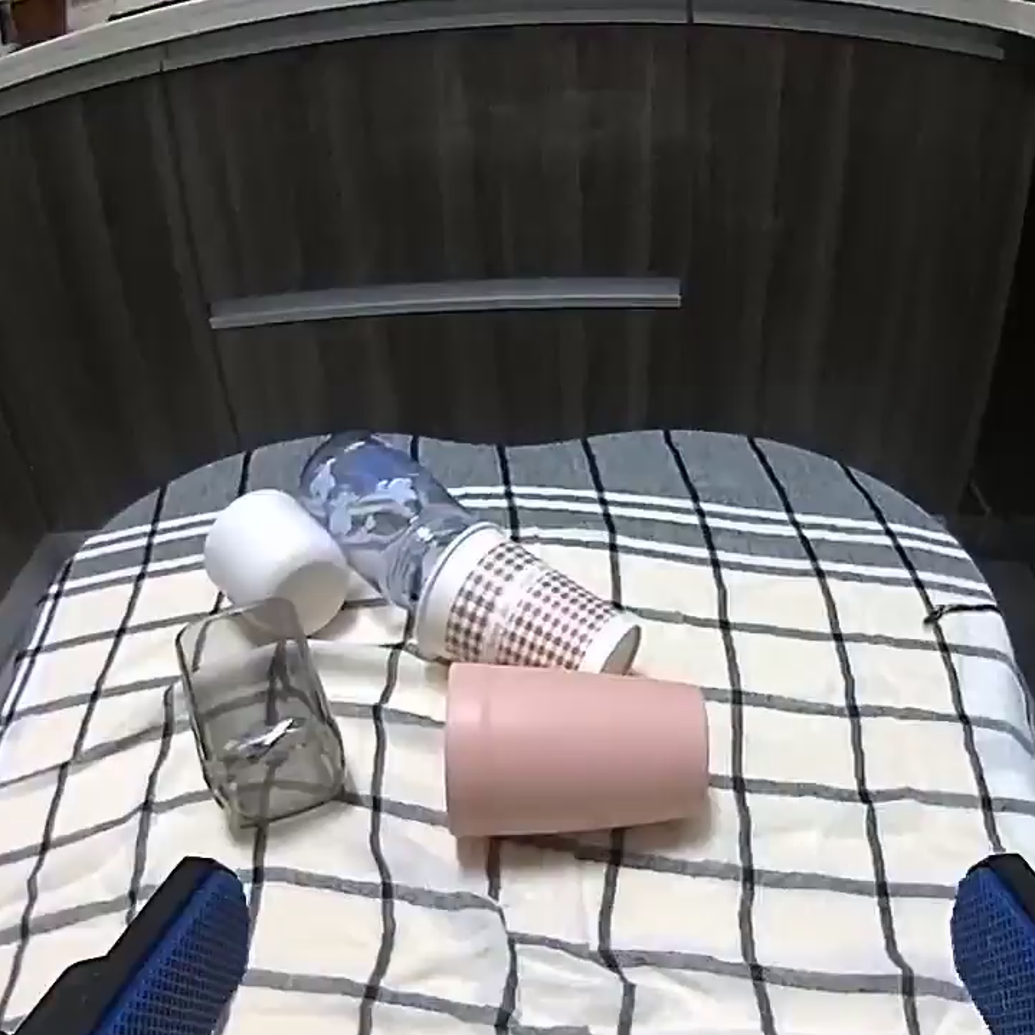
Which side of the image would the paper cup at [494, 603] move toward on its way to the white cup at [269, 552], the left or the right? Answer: left
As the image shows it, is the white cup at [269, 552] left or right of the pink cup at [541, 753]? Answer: left
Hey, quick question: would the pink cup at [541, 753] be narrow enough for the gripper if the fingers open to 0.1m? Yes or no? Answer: yes
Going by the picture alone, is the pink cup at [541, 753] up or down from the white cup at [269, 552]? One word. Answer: down
